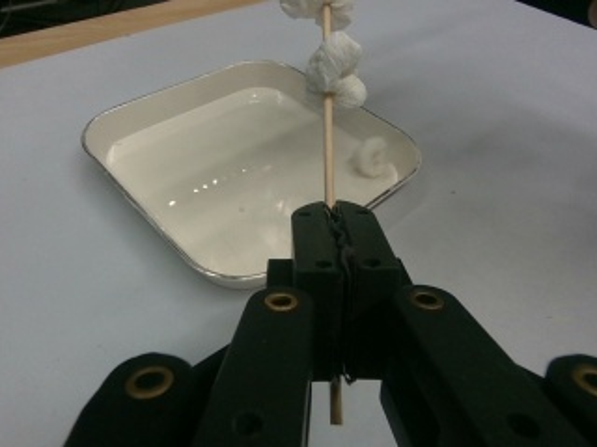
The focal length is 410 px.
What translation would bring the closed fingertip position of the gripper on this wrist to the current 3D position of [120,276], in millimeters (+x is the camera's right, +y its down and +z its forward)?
(-90, 18, 70)

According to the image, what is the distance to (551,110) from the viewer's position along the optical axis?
31.3 cm

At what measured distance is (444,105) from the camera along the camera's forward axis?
0.996ft

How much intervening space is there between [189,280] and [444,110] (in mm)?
223

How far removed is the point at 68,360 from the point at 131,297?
0.034 m

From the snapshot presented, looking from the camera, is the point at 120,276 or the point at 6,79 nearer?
the point at 120,276

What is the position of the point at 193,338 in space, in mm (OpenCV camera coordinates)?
(-44, 47, 166)

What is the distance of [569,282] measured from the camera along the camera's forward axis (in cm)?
20.4

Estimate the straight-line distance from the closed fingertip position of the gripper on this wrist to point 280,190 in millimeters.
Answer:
117

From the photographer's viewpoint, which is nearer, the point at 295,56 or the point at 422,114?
the point at 422,114

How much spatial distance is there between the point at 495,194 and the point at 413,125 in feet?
0.246

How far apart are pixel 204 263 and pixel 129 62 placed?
20.6 centimetres

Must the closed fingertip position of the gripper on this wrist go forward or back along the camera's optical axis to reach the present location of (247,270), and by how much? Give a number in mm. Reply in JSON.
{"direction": "forward", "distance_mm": 76}

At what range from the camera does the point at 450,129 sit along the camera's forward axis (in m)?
0.283

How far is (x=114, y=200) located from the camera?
0.699ft

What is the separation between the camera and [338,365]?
8.3 cm

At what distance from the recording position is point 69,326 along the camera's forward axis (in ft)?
0.540

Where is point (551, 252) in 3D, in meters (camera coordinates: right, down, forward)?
(0.134, 0.015, 0.216)

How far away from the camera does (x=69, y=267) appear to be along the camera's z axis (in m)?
0.183

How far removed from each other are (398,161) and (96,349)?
185 mm

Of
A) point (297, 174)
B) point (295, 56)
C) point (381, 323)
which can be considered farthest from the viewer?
point (295, 56)

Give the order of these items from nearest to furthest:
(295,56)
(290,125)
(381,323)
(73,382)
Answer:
1. (381,323)
2. (73,382)
3. (290,125)
4. (295,56)

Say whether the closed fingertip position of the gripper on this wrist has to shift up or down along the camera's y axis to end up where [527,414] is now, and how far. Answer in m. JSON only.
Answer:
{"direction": "down", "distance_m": 0.017}

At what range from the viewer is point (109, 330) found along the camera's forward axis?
165mm

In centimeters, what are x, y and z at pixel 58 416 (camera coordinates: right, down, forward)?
(-8.6, 6.9, 14.2)

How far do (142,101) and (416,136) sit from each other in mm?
179
